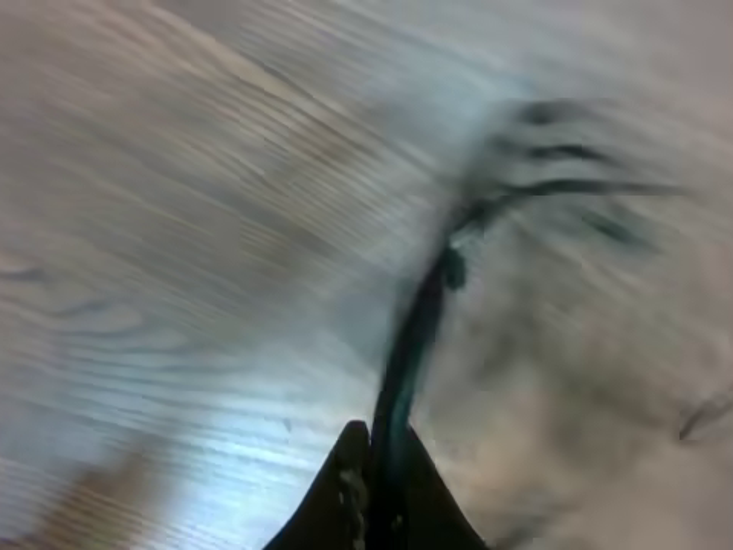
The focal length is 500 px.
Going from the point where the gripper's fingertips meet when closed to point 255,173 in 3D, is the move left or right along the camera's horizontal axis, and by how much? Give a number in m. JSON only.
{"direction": "left", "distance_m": 0.066}

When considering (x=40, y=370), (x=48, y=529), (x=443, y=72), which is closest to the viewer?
(x=443, y=72)

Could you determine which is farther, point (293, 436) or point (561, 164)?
point (293, 436)

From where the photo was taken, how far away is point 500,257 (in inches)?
12.14

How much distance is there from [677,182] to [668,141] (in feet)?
0.089

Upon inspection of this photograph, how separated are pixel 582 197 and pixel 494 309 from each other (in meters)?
0.089

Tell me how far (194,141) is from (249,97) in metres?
0.039

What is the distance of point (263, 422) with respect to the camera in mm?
321

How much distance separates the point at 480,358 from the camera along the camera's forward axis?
32.2cm

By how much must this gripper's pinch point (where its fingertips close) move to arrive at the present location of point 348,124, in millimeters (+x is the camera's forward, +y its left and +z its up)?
(189, 13, 120)

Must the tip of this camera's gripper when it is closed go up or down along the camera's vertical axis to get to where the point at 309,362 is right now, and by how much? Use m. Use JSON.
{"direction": "down", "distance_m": 0.021}

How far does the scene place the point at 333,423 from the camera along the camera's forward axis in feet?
1.068

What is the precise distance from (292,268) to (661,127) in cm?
24.3

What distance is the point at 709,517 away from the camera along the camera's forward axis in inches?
14.41

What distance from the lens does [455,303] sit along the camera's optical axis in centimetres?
31.3

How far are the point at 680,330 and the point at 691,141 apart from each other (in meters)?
0.126

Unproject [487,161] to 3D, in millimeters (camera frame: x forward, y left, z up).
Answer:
(295, -73, 68)

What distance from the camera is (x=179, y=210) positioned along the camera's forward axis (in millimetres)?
288

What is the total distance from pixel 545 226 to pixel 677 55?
5.02 inches

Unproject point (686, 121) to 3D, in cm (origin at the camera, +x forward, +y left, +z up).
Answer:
(29.7, -19.9, 9.5)

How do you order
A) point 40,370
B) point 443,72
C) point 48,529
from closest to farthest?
1. point 443,72
2. point 40,370
3. point 48,529

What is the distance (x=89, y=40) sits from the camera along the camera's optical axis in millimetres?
266

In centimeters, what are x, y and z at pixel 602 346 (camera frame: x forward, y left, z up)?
(32.7, -15.9, -4.8)

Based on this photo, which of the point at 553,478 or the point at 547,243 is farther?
the point at 553,478

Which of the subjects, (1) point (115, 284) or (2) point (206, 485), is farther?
(2) point (206, 485)

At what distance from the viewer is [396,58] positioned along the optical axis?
0.913 feet

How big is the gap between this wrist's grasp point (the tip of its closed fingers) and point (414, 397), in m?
0.234
